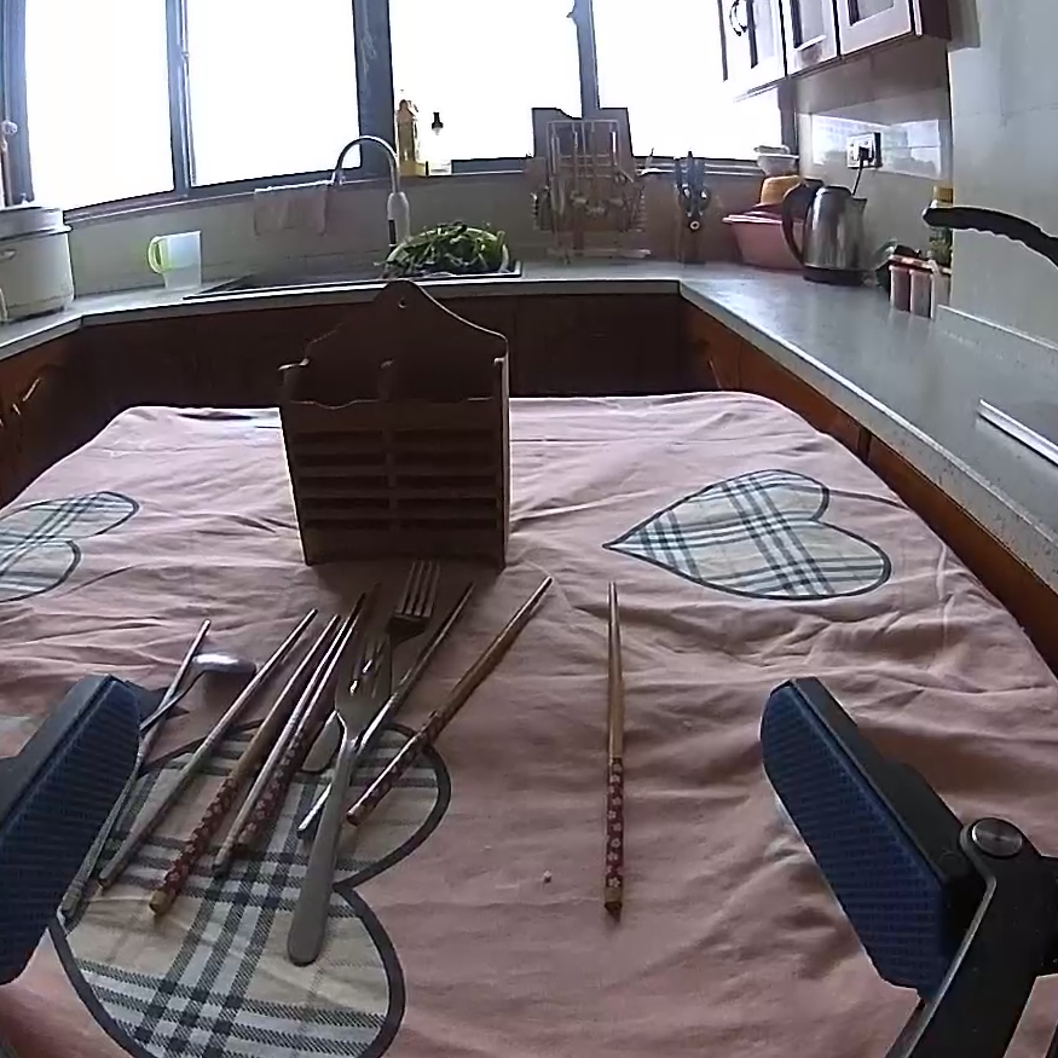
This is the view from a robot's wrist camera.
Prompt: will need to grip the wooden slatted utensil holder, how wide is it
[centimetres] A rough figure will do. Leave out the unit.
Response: 15

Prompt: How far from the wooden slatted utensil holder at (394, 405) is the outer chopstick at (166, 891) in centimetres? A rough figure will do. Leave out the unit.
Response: 31

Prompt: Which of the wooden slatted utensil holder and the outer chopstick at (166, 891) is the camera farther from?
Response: wooden slatted utensil holder

